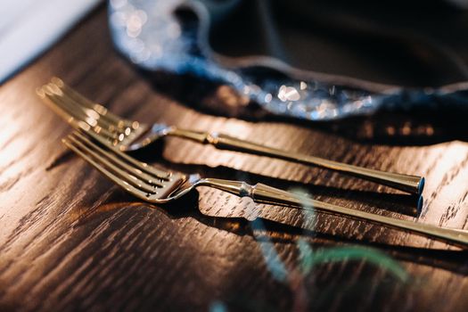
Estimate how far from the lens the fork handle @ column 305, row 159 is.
30.9cm
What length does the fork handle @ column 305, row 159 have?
11.4cm
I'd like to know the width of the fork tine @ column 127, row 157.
0.3cm
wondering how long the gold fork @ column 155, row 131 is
19.5cm
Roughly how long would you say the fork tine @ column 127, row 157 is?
4.7cm
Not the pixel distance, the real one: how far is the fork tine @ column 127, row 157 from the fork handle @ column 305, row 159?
8.2cm
